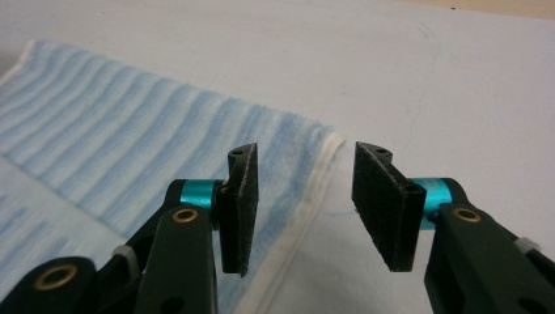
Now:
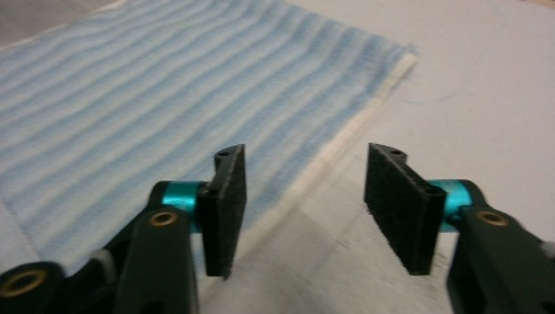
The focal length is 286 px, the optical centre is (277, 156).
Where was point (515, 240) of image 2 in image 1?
on the gripper
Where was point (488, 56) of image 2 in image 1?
[428, 106]
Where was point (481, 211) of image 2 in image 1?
on the gripper
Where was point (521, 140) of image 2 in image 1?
hidden
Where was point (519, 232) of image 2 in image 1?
on the gripper
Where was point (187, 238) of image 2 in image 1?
on the gripper
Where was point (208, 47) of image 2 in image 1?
[57, 177]
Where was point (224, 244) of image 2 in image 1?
on the gripper
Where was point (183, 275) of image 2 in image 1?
on the gripper
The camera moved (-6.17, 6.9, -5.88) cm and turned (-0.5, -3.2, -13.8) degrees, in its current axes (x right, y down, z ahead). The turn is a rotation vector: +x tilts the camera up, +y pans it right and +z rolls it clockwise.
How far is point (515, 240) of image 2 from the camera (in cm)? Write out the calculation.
Match in image 1: it moves with the camera, so can't triangulate
Depth by eye ≈ 5.9 cm
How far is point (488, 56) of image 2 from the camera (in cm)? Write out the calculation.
Match in image 1: (428, 106)
Lens distortion: small
Without the rotation = (428, 106) rotated by (0.5, 3.2, 13.8) degrees = (457, 142)
Disparity in y = 142 − 56 = 86 px
Pixels from centre = 142 − 156 = -14 px
Depth = (focal length × move down − pixels from centre × move ahead) ÷ disparity = (286 × 6.9 − (-14) × (-5.88)) ÷ 86 = (1973.4 − 82.32) ÷ 86 = 1891.08 ÷ 86 = 22.0 cm
